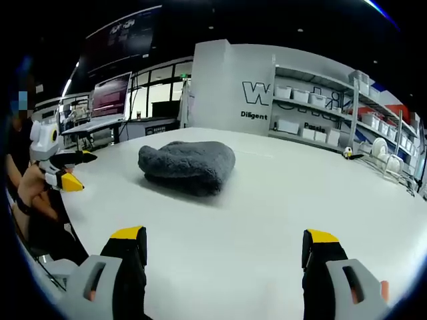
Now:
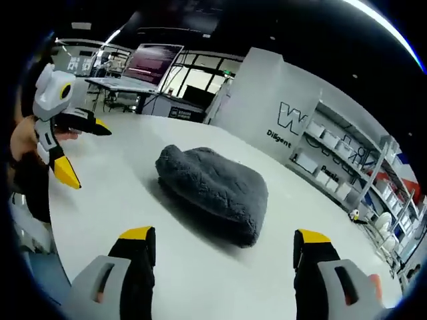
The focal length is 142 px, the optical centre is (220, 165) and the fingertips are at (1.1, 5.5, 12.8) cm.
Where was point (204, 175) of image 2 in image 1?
[169, 154]
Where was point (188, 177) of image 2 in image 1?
[159, 159]
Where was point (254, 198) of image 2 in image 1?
[212, 155]
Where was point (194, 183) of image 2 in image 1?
[163, 161]
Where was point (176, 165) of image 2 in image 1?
[149, 156]
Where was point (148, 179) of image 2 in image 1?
[137, 179]
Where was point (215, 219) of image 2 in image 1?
[186, 181]
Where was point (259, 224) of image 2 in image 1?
[220, 171]
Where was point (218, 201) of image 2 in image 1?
[182, 165]
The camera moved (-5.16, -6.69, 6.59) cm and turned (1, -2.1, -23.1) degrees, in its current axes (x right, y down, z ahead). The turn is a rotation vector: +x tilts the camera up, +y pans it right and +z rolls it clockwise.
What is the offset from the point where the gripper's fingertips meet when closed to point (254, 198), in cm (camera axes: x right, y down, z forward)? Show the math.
Match in image 1: (212, 155)
Lens distortion: small
With the camera's turn undone = (212, 155) rotated by (-1, 2.1, 23.1) degrees = (221, 156)
Parallax in y = 156 - 198 = -42 px
Pixels from centre = 156 - 165 = -9 px
Depth = (focal length * move down - pixels from centre * move ahead) / parallax = (142 * (-6.69) - (-9) * 6.59) / (-42) = (-949.98 - (-59.31)) / (-42) = -890.67 / (-42) = 21.2 cm
Right of the camera ~ 5.3 cm
Down from the camera ~ 5.0 cm
From the fingertips = (right, down, depth) - fingertips = (5.3, 5.0, 21.2) - (1.1, 5.5, 12.8) = (4.2, -0.5, 8.4) cm
Would closing now pinch that exact spot? no
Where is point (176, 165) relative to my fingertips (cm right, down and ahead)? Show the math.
Match in image 1: (149, 156)
Lens distortion: too large to triangulate
Estimated depth ~ 19.9 cm
Right of the camera ~ -6.3 cm
Down from the camera ~ -0.1 cm
From the fingertips = (right, down, depth) - fingertips = (-6.3, -0.1, 19.9) - (1.1, 5.5, 12.8) = (-7.4, -5.6, 7.1) cm
Would closing now pinch that exact spot? no
